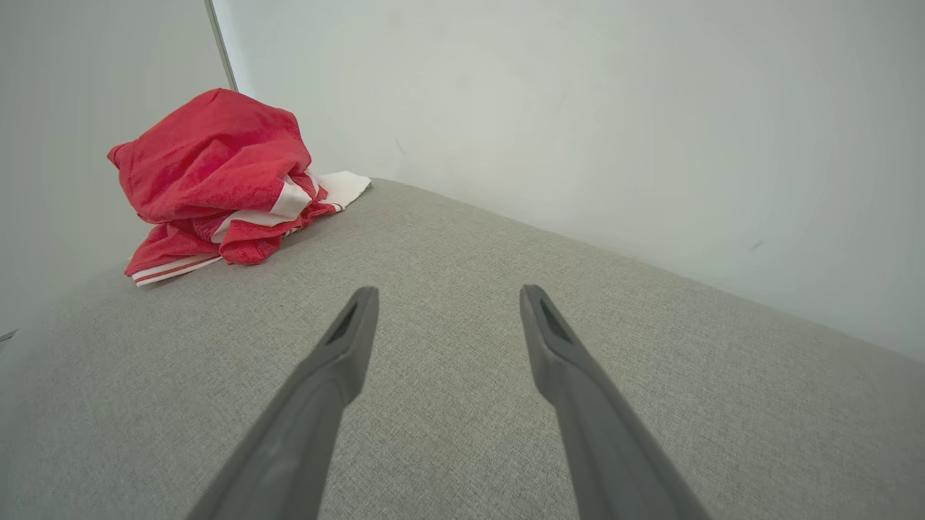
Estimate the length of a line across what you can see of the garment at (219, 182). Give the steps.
True size ≈ 16.7 cm
Edge pixels: (175, 110), (267, 258)
Size in the image = sqrt((267 - 175)^2 + (258 - 110)^2) = 174 px
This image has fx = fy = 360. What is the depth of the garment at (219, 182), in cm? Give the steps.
Depth = focal length * true size / size in the image = 360 * 16.7 / 174 = 34.6 cm
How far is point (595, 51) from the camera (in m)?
0.405
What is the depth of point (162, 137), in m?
0.321
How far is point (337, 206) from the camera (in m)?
0.439
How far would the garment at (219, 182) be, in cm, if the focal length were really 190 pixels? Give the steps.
Depth = focal length * true size / size in the image = 190 * 16.7 / 174 = 18.2 cm
